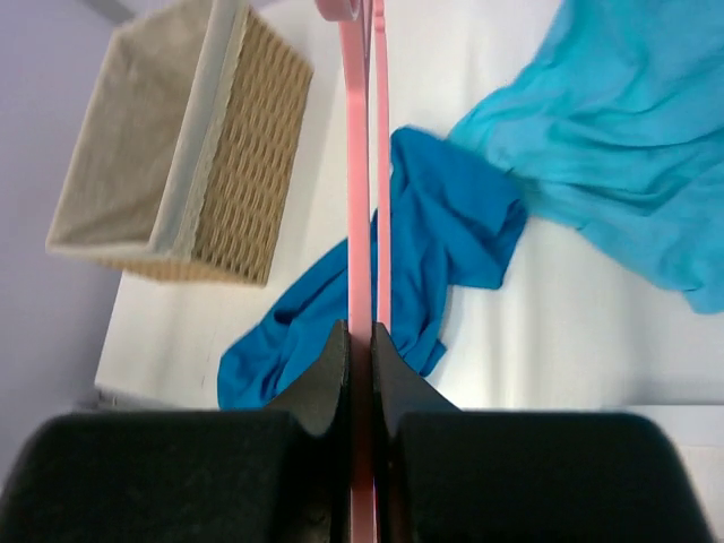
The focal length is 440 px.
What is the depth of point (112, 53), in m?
0.653
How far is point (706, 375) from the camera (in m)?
0.339
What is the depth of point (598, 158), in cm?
39.6
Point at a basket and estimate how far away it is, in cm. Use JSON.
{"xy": [174, 195], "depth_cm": 48.0}
